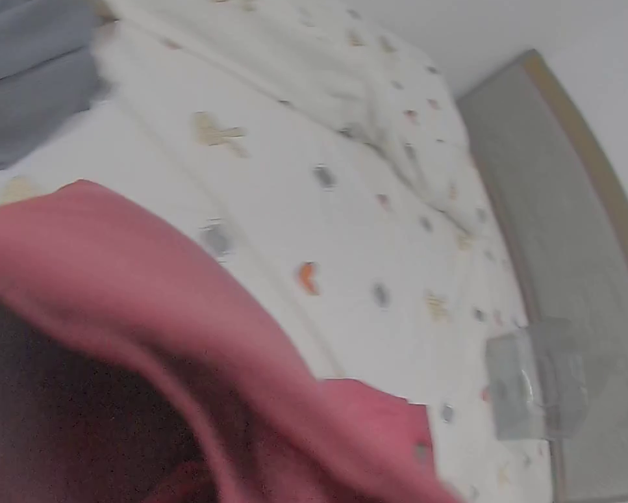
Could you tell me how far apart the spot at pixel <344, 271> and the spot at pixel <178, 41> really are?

42.0cm

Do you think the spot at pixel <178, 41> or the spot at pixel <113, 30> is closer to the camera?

The spot at pixel <113, 30>

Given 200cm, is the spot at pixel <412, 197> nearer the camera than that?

Yes

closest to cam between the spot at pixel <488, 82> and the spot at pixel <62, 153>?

The spot at pixel <62, 153>

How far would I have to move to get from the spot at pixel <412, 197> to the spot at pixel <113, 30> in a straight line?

60.1cm

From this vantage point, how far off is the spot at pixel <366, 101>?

60.1cm

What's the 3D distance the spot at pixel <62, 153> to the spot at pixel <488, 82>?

146.8cm

